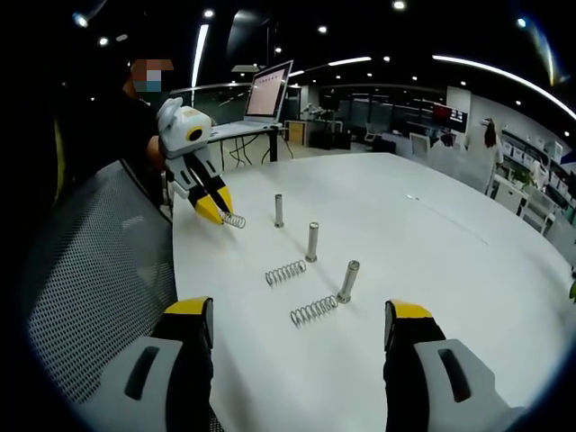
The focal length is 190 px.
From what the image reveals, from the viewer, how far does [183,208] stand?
1.290 ft

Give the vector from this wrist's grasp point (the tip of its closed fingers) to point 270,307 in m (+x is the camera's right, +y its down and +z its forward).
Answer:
(-0.032, 0.037, 0.073)

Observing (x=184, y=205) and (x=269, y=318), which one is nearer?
(x=269, y=318)

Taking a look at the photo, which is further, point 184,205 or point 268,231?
point 184,205

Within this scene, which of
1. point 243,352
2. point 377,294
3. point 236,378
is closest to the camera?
point 236,378

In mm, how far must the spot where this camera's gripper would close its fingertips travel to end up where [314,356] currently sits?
74

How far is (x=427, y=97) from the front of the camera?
307.9 cm

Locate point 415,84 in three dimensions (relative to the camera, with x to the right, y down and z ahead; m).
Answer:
(3.025, -3.407, 3.155)

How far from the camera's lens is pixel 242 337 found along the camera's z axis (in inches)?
6.37

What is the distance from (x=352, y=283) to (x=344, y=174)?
1.623ft

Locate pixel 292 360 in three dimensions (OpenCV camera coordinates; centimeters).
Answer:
(-0.2, 13.3, 14.4)

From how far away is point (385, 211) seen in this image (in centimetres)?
39.7

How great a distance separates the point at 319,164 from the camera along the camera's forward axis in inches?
28.06

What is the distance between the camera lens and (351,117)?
174.98 inches

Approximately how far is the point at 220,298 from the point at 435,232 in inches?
16.17

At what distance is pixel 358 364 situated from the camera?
0.136 metres

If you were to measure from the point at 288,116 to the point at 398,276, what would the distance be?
5208 mm

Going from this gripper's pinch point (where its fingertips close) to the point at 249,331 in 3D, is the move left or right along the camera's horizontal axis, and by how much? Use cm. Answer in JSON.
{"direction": "left", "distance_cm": 5.1}

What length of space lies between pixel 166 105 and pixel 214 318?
27.8 centimetres

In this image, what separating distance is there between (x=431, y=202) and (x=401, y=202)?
12.0cm

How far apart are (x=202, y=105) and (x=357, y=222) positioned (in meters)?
5.578

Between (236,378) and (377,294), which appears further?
(377,294)

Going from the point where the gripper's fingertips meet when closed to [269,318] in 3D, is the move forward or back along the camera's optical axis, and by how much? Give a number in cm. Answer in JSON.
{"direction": "forward", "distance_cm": 6.0}

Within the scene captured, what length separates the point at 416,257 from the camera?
0.867 ft

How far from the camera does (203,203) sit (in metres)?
0.249

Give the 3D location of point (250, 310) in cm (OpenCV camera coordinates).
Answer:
(-5.0, 10.2, 19.2)

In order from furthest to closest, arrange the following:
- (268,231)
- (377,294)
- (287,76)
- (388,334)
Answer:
(287,76), (268,231), (377,294), (388,334)
